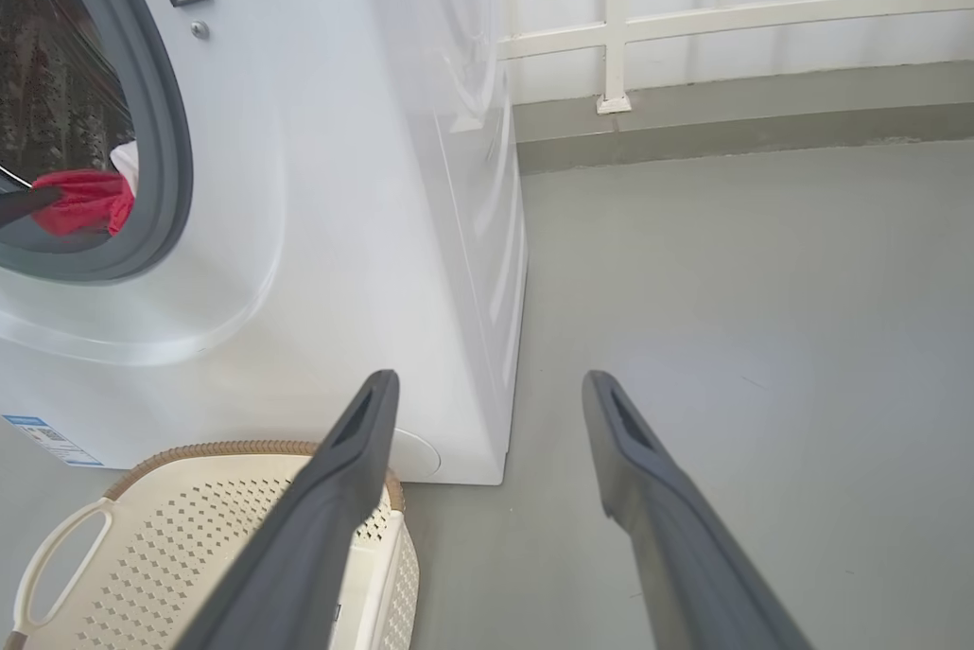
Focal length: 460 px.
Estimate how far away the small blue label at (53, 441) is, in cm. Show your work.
Actual size: about 10.0 cm
Edges: (16, 415), (89, 467)
Size in pixels = sqrt((89 - 16)^2 + (467 - 415)^2) = 90 px
Depth = focal length * actual size / size in pixels = 460 * 10.0 / 90 = 51.1 cm
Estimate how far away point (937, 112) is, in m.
0.805
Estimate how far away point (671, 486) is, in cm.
7.1
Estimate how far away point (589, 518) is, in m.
0.433
